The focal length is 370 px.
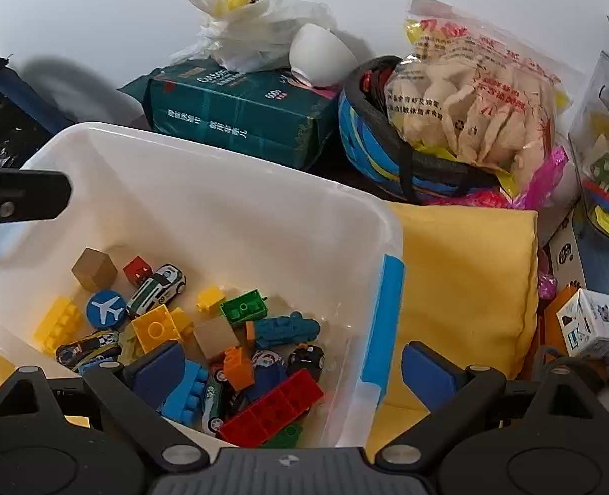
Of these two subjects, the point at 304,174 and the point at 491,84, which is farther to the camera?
the point at 491,84

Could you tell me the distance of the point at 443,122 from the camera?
0.373 metres

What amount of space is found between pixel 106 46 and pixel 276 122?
0.574 meters

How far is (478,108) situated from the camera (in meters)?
0.357

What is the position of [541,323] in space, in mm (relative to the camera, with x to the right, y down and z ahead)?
(244, 76, 325)

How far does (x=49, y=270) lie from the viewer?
0.269m

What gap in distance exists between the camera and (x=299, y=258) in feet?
0.959

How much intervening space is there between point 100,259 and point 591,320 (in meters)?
0.422

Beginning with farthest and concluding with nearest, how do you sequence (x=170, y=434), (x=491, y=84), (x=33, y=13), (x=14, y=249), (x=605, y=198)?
(x=33, y=13) → (x=491, y=84) → (x=605, y=198) → (x=14, y=249) → (x=170, y=434)

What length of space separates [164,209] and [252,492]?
27.8cm

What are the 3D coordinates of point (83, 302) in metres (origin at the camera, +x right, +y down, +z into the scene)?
(-0.205, 0.050, 0.303)

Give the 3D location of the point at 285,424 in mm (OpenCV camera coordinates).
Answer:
(-12, 119, 232)

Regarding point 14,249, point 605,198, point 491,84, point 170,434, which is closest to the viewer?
point 170,434

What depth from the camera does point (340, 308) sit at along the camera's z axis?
298 millimetres

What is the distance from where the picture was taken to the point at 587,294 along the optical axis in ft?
0.795

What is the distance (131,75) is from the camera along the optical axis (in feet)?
2.368

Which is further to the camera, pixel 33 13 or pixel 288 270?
pixel 33 13

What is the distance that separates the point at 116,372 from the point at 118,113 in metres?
0.917

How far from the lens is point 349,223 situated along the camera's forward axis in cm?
25.1

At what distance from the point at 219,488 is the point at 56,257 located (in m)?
0.308

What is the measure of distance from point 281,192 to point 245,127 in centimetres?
25.5

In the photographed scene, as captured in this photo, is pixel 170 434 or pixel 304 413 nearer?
pixel 170 434

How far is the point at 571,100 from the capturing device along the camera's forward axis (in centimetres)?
43.0
